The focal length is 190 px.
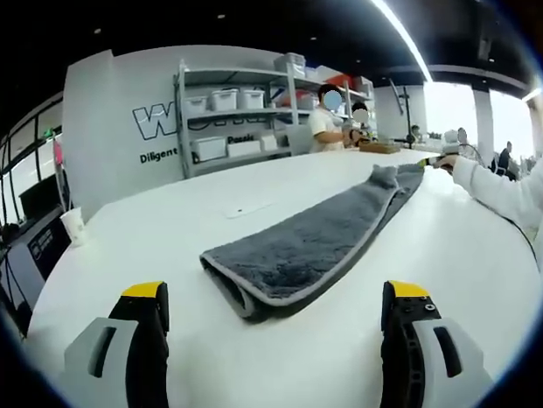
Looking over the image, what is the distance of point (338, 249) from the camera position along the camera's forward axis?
0.194 meters

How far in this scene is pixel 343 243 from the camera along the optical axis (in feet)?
0.669

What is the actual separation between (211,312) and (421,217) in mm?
355

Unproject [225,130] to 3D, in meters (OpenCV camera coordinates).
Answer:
(-0.693, -1.098, 2.548)

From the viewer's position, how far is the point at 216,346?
4.39 inches

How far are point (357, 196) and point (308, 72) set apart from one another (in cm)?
312.2

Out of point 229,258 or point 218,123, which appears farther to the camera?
point 218,123

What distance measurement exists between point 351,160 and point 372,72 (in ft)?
16.921

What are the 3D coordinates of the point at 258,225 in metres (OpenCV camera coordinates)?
(-0.022, 0.036, 0.313)

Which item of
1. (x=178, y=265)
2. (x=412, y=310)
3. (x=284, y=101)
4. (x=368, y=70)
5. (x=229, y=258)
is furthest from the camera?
(x=368, y=70)

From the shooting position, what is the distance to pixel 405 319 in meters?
0.060

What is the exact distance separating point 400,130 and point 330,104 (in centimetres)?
513.3

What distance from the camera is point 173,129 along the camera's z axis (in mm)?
2092

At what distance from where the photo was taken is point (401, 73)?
11.059ft

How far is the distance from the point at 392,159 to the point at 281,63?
2.553 meters

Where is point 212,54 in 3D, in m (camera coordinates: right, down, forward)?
(-0.929, -2.298, 2.061)

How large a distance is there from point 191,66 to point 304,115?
214.3 cm

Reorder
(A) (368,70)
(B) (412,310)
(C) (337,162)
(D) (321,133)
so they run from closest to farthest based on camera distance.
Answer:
(B) (412,310) → (C) (337,162) → (D) (321,133) → (A) (368,70)

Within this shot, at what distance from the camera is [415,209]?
286 mm

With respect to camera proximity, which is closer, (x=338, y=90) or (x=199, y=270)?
(x=199, y=270)

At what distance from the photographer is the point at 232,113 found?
6.247 feet

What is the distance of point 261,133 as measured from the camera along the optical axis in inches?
112.29

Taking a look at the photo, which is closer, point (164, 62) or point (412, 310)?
point (412, 310)
